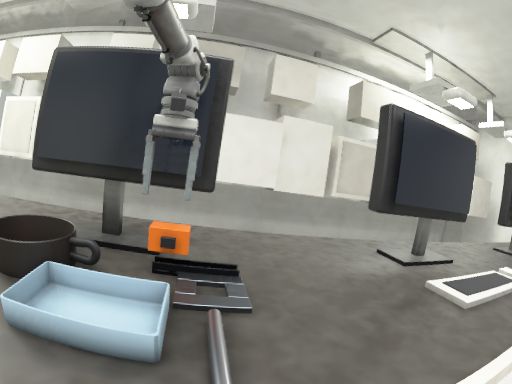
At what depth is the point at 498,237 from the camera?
3823 mm

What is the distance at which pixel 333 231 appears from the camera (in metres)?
4.78

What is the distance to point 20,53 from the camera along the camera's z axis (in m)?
2.14

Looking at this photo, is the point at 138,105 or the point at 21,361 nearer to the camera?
the point at 21,361

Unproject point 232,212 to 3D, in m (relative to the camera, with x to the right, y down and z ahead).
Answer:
(-0.390, 0.340, 4.360)

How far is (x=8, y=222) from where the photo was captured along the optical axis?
39.4cm

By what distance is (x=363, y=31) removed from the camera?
288.1 centimetres

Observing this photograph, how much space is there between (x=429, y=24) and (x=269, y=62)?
2.24 meters

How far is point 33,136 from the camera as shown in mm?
2230

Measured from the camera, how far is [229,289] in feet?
1.51

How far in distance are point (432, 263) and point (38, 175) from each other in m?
5.34

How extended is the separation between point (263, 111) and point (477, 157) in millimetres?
4157

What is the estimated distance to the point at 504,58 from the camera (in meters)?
2.10

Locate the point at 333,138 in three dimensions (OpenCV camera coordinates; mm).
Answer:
(953, -658, 3108)

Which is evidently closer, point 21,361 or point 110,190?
point 21,361

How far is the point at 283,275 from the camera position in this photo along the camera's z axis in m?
0.60

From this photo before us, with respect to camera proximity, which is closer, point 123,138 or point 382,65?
point 123,138

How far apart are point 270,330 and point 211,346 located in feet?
0.37

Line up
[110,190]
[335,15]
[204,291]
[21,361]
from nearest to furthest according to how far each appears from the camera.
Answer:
[21,361], [204,291], [110,190], [335,15]

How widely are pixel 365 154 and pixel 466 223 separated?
4142 mm

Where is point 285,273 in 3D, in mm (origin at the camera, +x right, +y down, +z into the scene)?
(71, 196, 612)

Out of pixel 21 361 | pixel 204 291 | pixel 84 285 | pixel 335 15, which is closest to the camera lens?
pixel 21 361

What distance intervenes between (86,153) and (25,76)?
3553 mm
